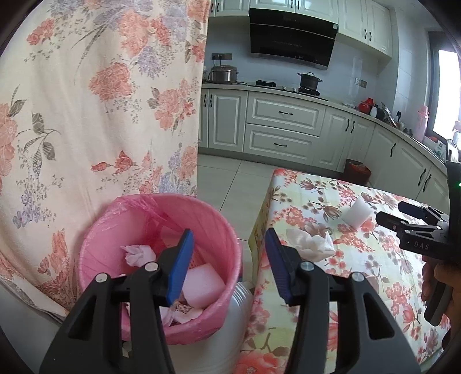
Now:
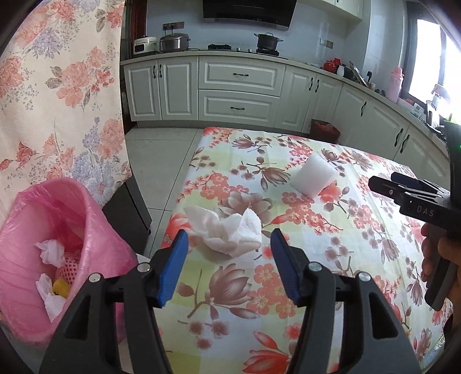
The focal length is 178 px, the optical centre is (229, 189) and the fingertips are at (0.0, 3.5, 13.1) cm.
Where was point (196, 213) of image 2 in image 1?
[293, 233]
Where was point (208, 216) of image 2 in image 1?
[302, 235]
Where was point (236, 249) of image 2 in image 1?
[317, 257]
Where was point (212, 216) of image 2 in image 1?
[305, 235]
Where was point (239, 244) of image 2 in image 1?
[323, 253]
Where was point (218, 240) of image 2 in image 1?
[308, 250]
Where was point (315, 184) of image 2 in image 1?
[359, 219]
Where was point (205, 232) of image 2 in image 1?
[299, 245]
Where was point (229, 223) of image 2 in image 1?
[317, 240]
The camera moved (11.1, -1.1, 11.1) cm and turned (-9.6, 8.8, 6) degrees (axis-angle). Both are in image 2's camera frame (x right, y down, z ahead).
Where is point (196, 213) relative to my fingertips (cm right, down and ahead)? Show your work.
Same point in image 1: (293, 233)
Lens distortion: too large to triangulate
Estimated depth ≈ 20.0 cm
Right of the camera = (x - centre x) · depth / focal length = (196 - 229) · 20.0 / 178 = -3.7 cm
Down from the camera = (y - centre y) · depth / focal length = (213 - 189) · 20.0 / 178 = 2.7 cm
From the fingertips = (right, down, depth) - fingertips = (-3.7, 2.7, 20.0) - (0.0, 3.5, 13.1) = (-3.7, -0.8, 6.9) cm
Is that point where the fingertips would close? no
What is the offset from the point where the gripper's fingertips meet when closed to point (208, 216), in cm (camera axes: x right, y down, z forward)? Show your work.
Same point in image 1: (302, 235)
Lens distortion: too large to triangulate
Estimated depth ≈ 19.2 cm
Right of the camera = (x - centre x) · depth / focal length = (208 - 229) · 19.2 / 178 = -2.3 cm
Down from the camera = (y - centre y) · depth / focal length = (216 - 189) · 19.2 / 178 = 2.9 cm
From the fingertips = (right, down, depth) - fingertips = (-2.3, 2.9, 19.2) - (0.0, 3.5, 13.1) = (-2.3, -0.6, 6.1) cm
Is that point where the fingertips would close? no
